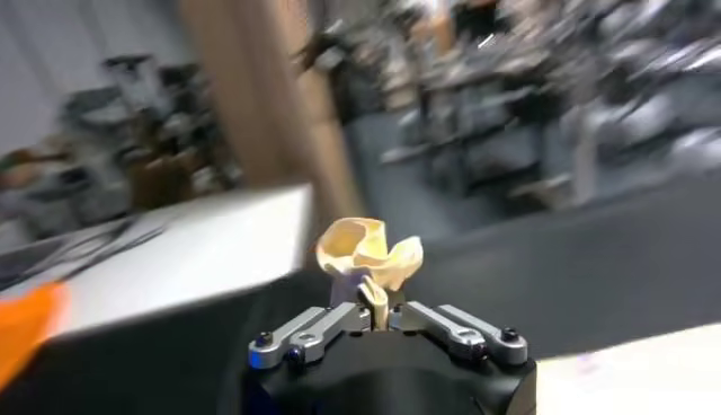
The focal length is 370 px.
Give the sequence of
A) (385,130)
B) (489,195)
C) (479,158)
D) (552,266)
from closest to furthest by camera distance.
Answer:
(552,266) < (489,195) < (479,158) < (385,130)

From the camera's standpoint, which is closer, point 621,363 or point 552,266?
point 621,363

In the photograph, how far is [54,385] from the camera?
478 mm

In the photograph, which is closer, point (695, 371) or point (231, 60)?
point (695, 371)

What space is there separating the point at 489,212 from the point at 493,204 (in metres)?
0.099

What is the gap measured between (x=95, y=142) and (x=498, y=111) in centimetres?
352.7

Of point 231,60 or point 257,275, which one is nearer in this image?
point 257,275

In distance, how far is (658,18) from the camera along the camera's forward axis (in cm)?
210.0

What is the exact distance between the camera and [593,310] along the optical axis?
0.365 meters

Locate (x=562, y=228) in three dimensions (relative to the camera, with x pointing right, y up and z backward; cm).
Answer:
(27.3, -2.7, -49.9)

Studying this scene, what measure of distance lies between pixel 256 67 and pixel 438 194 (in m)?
1.698

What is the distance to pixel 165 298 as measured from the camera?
0.612m

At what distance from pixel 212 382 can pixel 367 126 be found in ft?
16.771

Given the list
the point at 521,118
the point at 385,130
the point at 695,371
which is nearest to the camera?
the point at 695,371

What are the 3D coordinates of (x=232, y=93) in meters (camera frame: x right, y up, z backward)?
(-0.465, 0.416, -1.333)

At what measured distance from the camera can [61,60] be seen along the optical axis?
4095mm

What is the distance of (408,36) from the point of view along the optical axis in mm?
3852

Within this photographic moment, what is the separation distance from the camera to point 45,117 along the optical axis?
3.719 metres

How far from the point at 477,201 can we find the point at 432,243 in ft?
6.427

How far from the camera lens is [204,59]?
1.293 metres

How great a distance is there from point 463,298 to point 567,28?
3.004 metres

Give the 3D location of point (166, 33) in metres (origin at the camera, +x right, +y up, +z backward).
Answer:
(-3.073, 2.754, -5.779)

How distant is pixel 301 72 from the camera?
1315mm
